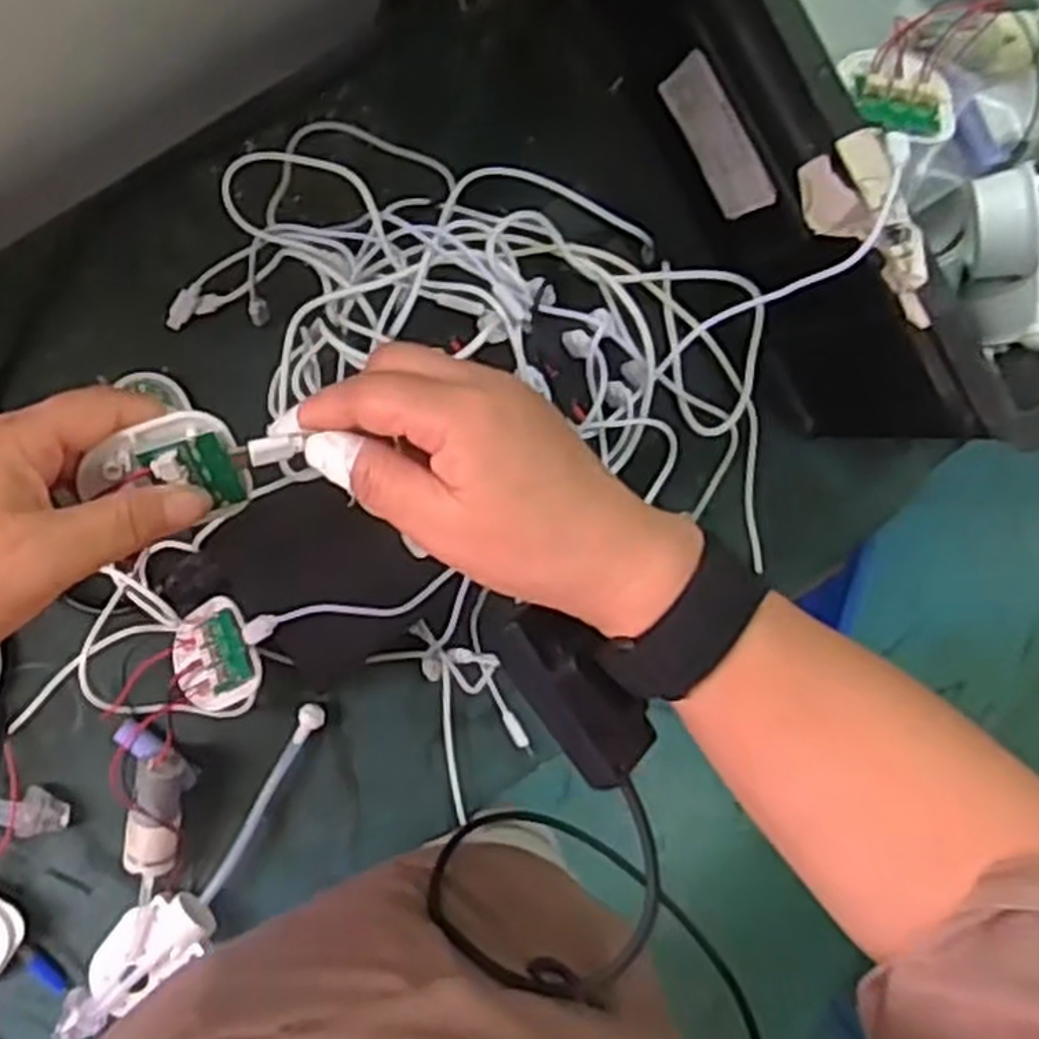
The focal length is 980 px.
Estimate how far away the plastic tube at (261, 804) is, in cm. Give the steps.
Endpoints: (320, 703), (209, 906)
True size: about 12.6 cm
Size in the image = sqrt((320 - 209)^2 + (906 - 703)^2) = 231 px
Distance from the camera = focal length * true size / size in the image = 980 * 12.6 / 231 = 53.5 cm
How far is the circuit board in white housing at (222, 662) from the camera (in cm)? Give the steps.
Endpoints: (219, 595), (219, 715)
True size: about 5.8 cm
Size in the image = 715 - 595 = 120 px
Distance from the camera = focal length * true size / size in the image = 980 * 5.8 / 120 = 47.4 cm
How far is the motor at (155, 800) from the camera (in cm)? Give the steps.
Endpoints: (133, 719), (143, 903)
True size: about 9.6 cm
Size in the image = sqrt((143 - 133)^2 + (903 - 719)^2) = 184 px
Distance from the camera = focal length * true size / size in the image = 980 * 9.6 / 184 = 51.1 cm
